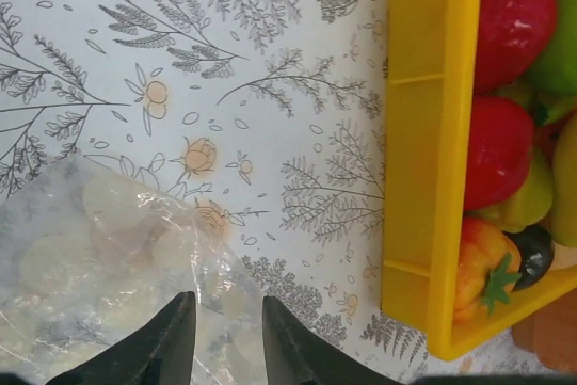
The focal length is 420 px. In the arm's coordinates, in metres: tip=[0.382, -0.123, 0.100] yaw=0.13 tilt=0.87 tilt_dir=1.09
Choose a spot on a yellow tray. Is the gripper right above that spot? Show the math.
Yellow tray: pixel (433, 26)
Going straight down, the gripper lands at: (140, 262)
Gap right in the picture ≈ 0.163 m
Gap up in the picture ≈ 0.129 m
Picture right, in the arm's axes = (cos(yaw), sin(yaw)) = (cos(0.13), sin(0.13)) = (0.992, 0.130)
Picture up, in the arm's axes = (-sin(yaw), cos(yaw)) = (-0.130, 0.992)
Move = gap right × picture right + gap up × picture up = 0.163 × (0.992, 0.130) + 0.129 × (-0.130, 0.992) = (0.145, 0.149) m
Target = tip + move = (0.382, -0.123) + (0.145, 0.149) = (0.527, 0.026) m
Length of the move = √(0.145² + 0.149²) = 0.208 m
Lined up (within 0.02 m)? 0.208 ≥ 0.02, so no
